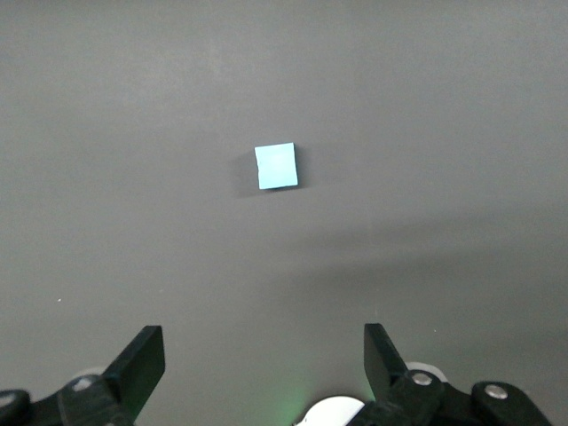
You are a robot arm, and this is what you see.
**Question:** For a 0.08m opening, is the blue block narrow enough?
Options: No | Yes
**Answer:** Yes

**Question:** Looking at this photo, what's the depth of the blue block?
Options: 1.094m | 0.509m
**Answer:** 0.509m

